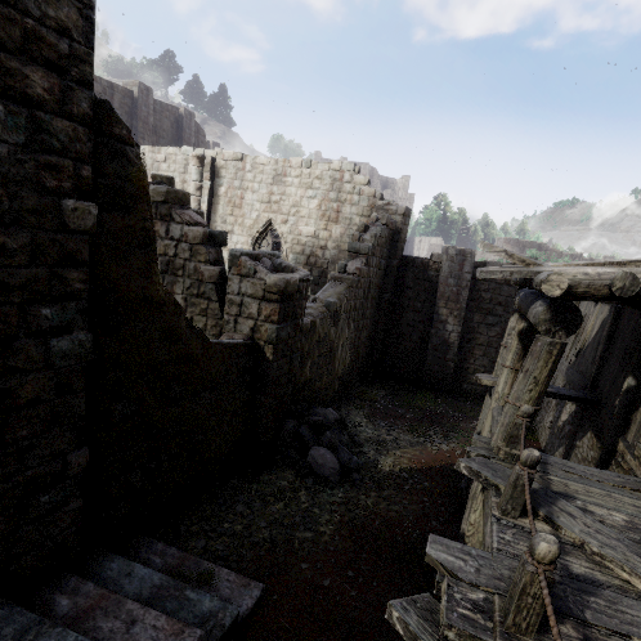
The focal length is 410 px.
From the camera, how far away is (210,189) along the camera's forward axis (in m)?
20.7

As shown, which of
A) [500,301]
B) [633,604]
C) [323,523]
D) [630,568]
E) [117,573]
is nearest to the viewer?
[633,604]

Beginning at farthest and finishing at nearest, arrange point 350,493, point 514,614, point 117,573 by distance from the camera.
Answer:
point 350,493, point 117,573, point 514,614

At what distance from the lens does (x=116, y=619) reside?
14.9ft

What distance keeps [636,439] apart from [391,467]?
5420 millimetres

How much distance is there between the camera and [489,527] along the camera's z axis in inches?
165

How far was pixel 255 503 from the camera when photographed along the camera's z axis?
794 centimetres

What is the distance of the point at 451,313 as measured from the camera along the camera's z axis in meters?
18.0

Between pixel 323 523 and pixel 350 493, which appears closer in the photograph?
pixel 323 523

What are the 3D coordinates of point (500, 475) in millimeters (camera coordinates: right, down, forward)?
(2282, 1965, 4971)

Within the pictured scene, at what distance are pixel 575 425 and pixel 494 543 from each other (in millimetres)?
7461

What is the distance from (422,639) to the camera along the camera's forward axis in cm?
304

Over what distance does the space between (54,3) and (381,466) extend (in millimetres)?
9821

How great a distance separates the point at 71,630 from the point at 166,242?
7879 mm

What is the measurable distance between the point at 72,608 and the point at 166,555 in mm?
1698

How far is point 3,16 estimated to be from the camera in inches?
146

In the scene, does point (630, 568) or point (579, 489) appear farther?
point (579, 489)

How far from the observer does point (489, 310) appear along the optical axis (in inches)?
711

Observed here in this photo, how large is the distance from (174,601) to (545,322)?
613cm

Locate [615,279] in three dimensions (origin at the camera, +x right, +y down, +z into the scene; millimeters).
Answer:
(3587, -489, 4800)

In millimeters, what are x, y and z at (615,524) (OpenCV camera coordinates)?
(3312, 2282, 4281)

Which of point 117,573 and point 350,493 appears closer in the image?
point 117,573

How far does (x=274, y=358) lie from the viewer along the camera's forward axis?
9.03 metres
